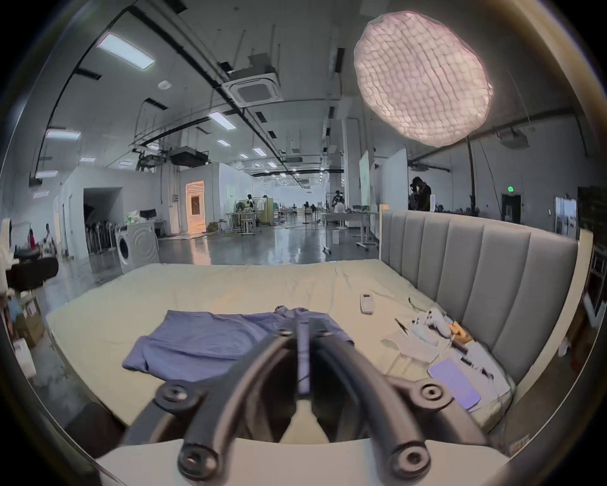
The spot at pixel <200, 292> has a depth from the camera of 0.779 m.
The range from the camera to the spot at pixel <346, 364> is 0.063 m.
Given the spot at pixel <180, 295> and the spot at pixel <199, 186>, the farther one from the lens is the spot at pixel <199, 186>.
